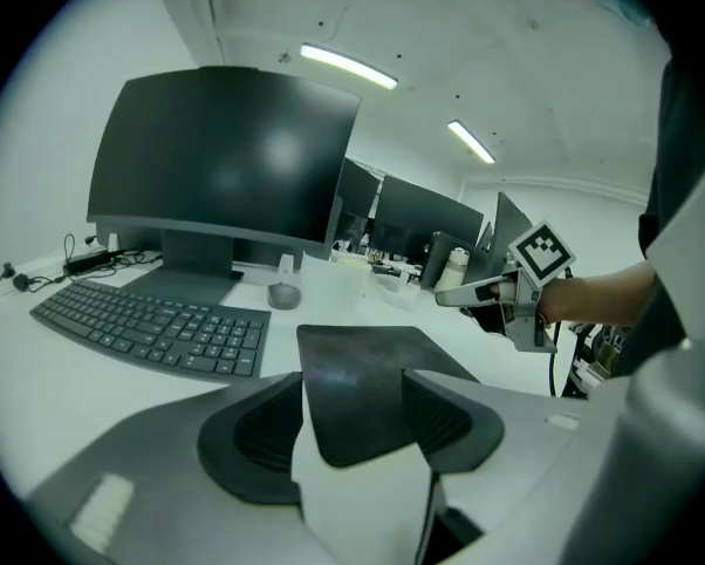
**Question:** I need the actual distance from the point at column 445, row 431 to the point at column 415, row 359, not the on-screen one. A rough figure will do.
**Answer:** 0.21 meters

**Question:** Need the closer of the point at column 364, row 313 and the point at column 280, row 179 to the camera.
**Answer:** the point at column 280, row 179

**Question:** Is the point at column 292, row 201 further away from the camera than the point at column 445, row 431? Return a boolean.
**Answer:** true

**Question:** Which is the more faraway one, the point at column 360, row 174 or the point at column 307, row 297?
**Answer:** the point at column 360, row 174

**Question:** How far into the scene is the point at column 415, row 359, counting from the camera? A rough figure will do.
**Answer:** 0.26 meters

**Question:** Give me the direct distance from the point at column 307, row 297 to the point at column 364, row 313. A rough figure will do.
**Answer:** 0.13 meters

**Question:** From the point at column 280, row 179, how far is the point at column 360, row 174? A rough figure will do.
**Answer:** 0.61 meters

